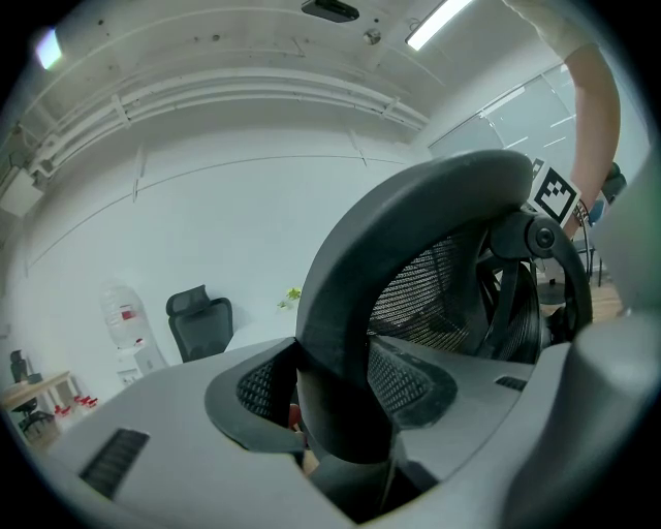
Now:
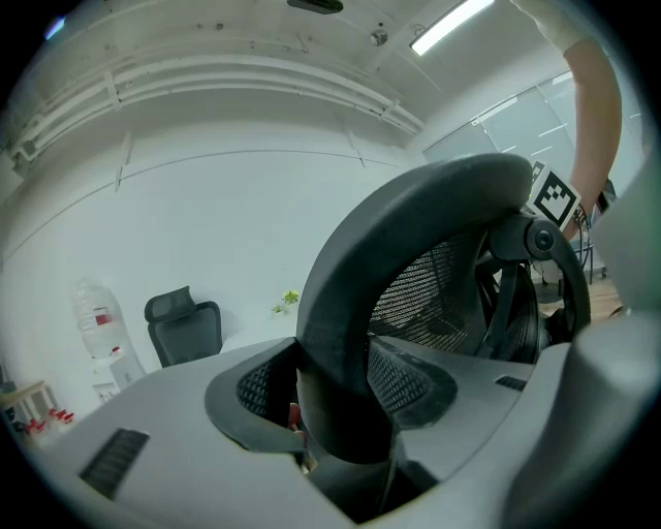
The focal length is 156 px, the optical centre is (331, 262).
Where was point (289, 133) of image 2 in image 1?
[291, 139]
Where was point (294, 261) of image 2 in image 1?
[298, 261]
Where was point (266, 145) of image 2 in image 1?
[270, 152]
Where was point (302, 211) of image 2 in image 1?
[304, 214]
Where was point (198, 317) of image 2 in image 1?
[213, 311]
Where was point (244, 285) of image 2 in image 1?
[252, 283]
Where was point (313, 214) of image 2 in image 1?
[315, 216]
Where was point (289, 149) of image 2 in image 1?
[292, 154]
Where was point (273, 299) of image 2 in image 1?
[278, 295]
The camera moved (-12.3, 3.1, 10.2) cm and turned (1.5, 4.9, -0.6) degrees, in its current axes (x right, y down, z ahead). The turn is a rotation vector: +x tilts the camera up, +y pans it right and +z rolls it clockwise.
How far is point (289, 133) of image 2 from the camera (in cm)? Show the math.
In image 1: (291, 139)
Lens distortion: too large to triangulate
Depth ≈ 159.8 cm
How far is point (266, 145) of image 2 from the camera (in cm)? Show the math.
In image 1: (270, 152)
Lens distortion: too large to triangulate
Depth ≈ 142.0 cm
